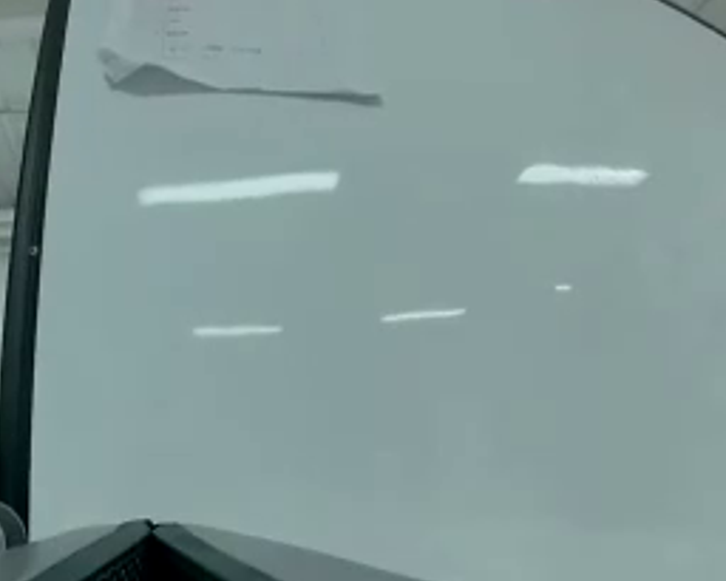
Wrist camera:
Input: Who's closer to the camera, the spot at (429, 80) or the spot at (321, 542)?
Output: The spot at (321, 542).
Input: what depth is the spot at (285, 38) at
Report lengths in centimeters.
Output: 30.5 cm.
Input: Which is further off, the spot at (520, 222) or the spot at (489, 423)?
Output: The spot at (520, 222).
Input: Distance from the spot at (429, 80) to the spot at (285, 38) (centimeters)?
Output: 11.4 cm.
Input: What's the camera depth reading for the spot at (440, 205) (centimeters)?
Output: 29.4 cm.
